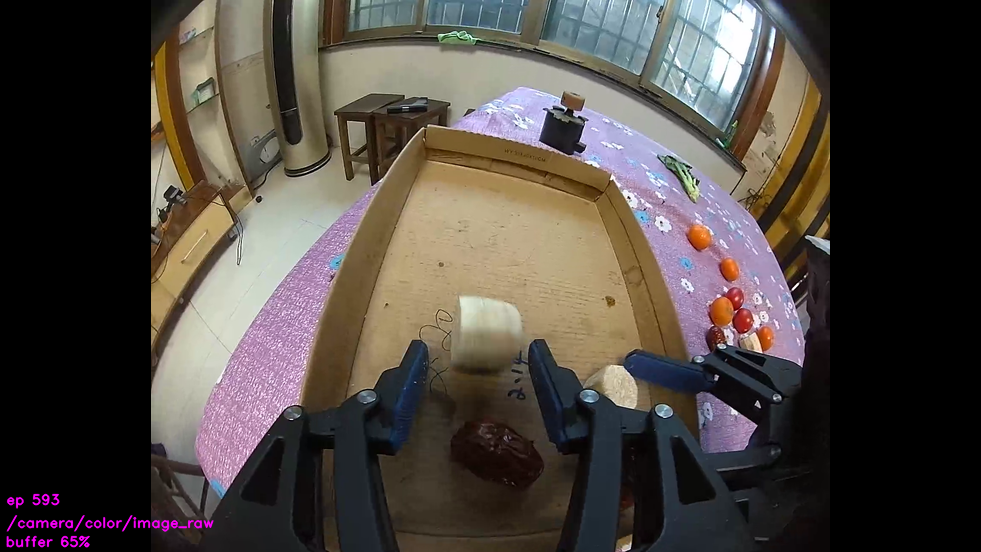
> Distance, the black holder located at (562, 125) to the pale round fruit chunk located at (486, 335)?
12.8 in.
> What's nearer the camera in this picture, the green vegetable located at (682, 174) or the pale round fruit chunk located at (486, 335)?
The pale round fruit chunk.
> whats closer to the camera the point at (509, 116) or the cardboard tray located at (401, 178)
The cardboard tray located at (401, 178).
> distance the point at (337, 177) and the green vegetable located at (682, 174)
69.4 in.
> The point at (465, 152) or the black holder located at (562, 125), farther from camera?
The black holder located at (562, 125).
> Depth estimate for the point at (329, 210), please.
49.8 in.
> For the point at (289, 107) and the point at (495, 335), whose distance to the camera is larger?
The point at (289, 107).
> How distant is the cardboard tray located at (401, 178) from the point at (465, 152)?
3.3 in.
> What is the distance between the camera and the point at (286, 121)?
42.6 in.
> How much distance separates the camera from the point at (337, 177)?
56.8 in.
